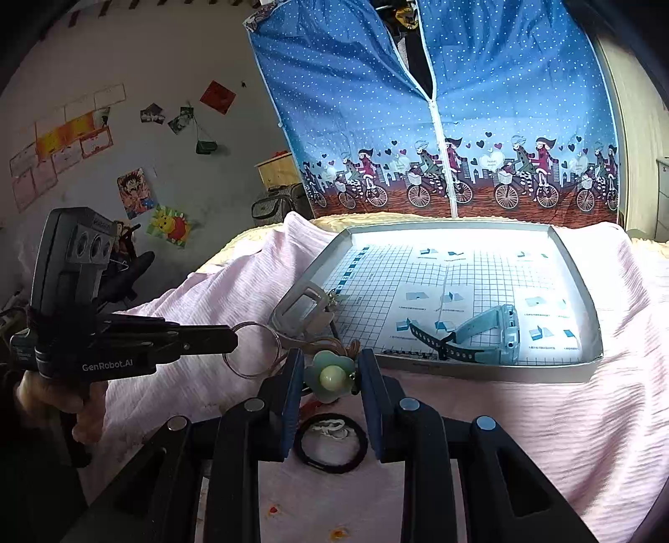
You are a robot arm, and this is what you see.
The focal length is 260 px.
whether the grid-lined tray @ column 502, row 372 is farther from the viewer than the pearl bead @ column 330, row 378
yes

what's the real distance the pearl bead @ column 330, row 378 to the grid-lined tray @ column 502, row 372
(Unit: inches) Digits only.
5.8

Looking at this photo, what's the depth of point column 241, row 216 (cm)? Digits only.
225.1

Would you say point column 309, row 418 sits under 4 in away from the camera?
no

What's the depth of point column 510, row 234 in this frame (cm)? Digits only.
30.1

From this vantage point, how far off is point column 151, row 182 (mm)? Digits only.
1544

